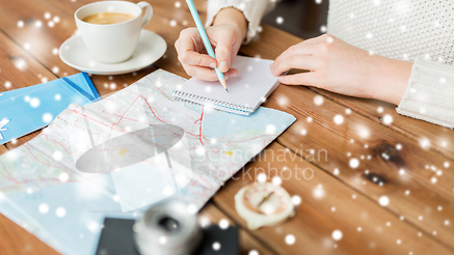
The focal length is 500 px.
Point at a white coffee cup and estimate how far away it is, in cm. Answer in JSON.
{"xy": [112, 33], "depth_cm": 65.6}
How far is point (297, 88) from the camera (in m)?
0.670
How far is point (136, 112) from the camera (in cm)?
59.7
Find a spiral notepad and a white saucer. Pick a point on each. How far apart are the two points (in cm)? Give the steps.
Spiral notepad: pixel (238, 87), depth ≈ 65.1 cm
White saucer: pixel (134, 63), depth ≈ 69.7 cm
Offset in the image plane ≈ 14.8 cm
Depth offset = 69.7 − 65.1 = 4.6 cm
Straight-line distance = √(offset in the image plane² + depth offset²) = √(14.8² + 4.6²) = 15.5 cm
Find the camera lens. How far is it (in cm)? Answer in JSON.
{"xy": [167, 234], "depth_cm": 38.6}
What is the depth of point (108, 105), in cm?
60.8
